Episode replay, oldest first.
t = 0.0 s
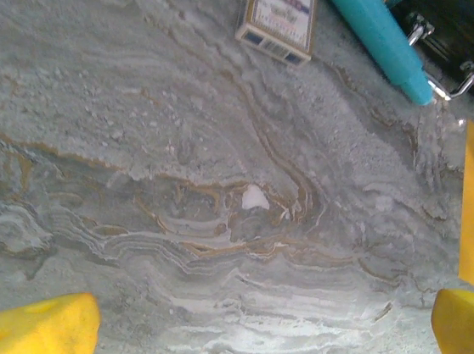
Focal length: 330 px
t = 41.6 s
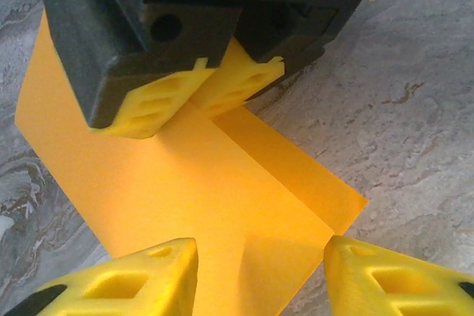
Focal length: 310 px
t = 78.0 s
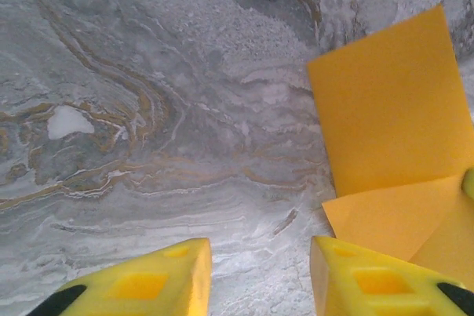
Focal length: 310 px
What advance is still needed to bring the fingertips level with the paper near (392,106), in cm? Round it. 12 centimetres
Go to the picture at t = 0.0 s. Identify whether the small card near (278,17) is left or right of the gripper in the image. right
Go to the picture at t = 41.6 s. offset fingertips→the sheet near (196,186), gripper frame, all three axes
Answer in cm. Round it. left 2 centimetres, up 1 centimetre, forward 2 centimetres
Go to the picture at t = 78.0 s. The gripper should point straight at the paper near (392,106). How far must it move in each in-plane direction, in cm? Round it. right 9 centimetres, up 0 centimetres
